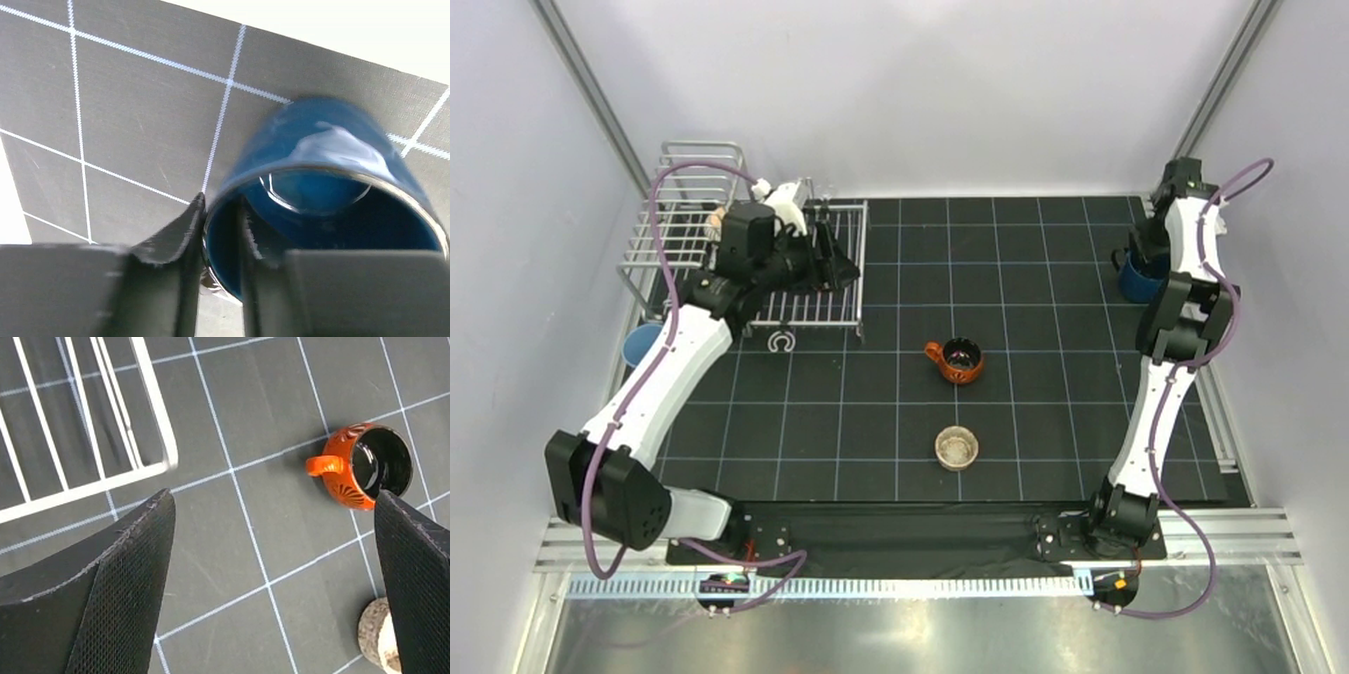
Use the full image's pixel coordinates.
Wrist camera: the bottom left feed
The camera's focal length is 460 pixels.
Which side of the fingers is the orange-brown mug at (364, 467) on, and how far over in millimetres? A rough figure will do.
84 mm right
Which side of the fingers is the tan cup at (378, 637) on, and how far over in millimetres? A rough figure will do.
91 mm right
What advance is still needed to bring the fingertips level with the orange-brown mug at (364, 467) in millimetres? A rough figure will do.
185 mm
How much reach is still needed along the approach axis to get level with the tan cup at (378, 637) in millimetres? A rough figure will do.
48 mm
